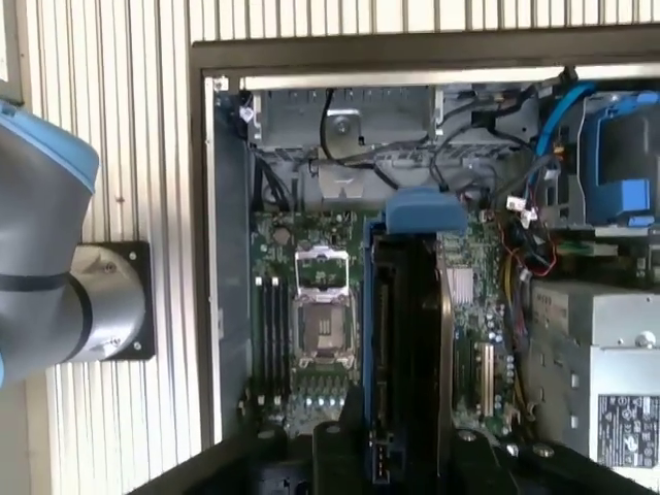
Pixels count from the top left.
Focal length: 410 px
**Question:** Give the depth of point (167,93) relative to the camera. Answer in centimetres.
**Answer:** 49.7

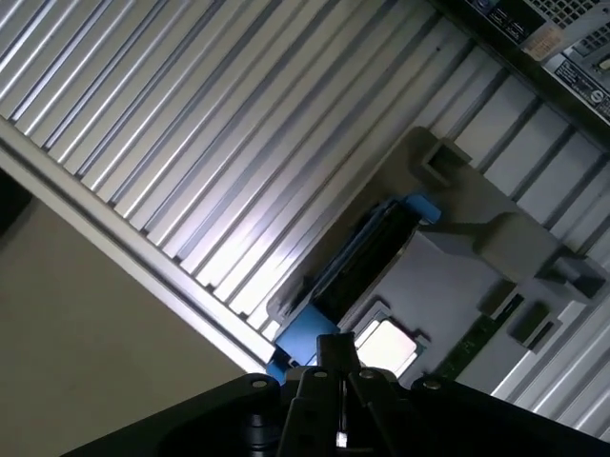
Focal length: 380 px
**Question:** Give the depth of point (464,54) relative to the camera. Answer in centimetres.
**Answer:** 34.2

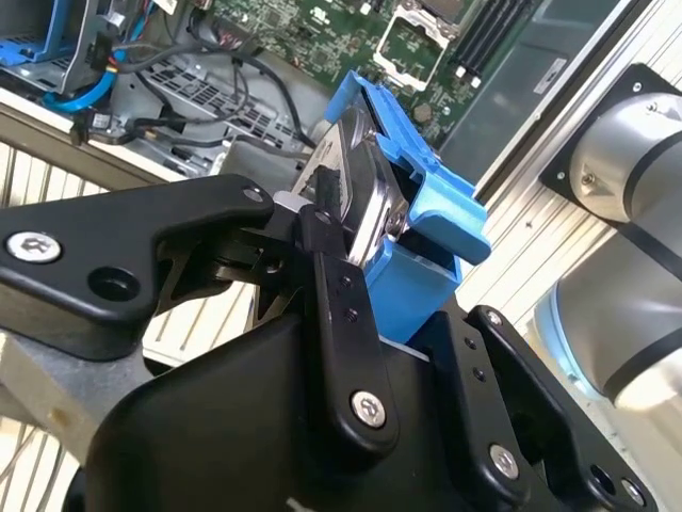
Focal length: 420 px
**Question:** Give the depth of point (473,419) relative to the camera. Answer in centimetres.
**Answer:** 8.1

